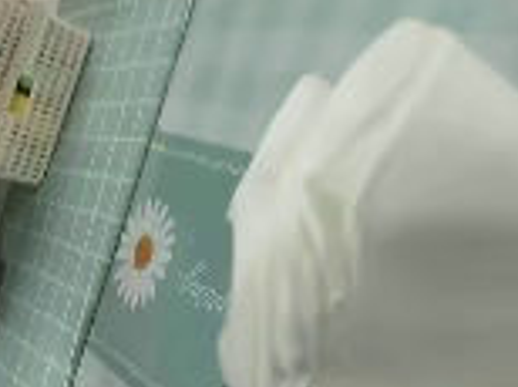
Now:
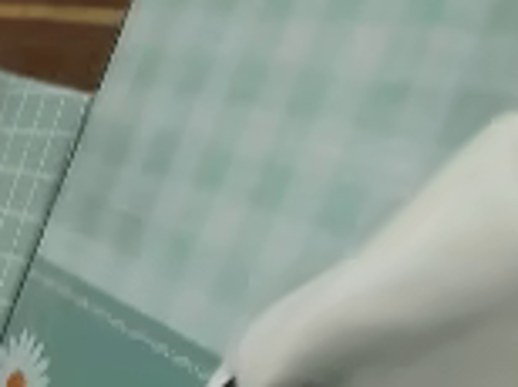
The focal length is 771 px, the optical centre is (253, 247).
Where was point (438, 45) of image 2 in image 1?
out of view
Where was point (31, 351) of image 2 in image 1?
[157, 215]
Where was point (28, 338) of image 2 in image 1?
[153, 204]
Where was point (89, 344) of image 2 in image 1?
[208, 195]
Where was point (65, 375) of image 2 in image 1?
[188, 229]
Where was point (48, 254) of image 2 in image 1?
[166, 126]
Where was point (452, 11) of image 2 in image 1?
out of view
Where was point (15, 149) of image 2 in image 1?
[130, 43]
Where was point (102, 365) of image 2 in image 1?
[222, 209]
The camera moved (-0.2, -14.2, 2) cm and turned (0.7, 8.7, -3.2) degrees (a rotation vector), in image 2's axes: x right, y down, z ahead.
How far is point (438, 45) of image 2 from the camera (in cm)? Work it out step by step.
Same point in image 1: out of view, so can't triangulate
Depth by eye ~ 53.4 cm
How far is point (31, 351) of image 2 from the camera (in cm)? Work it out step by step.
Same point in image 1: (157, 215)
Lens distortion: small
Without the rotation = (157, 215) rotated by (-0.7, -8.7, 3.2) degrees = (37, 215)
Disparity in y = 215 - 351 = -136 px
Pixels from centre = 215 - 247 = -32 px
Depth = (focal length * move down - pixels from centre * move ahead) / disparity = (771 * (-14.2) - (-32) * 2) / (-136) = (-10948.2 - (-64)) / (-136) = -10884.2 / (-136) = 80.0 cm
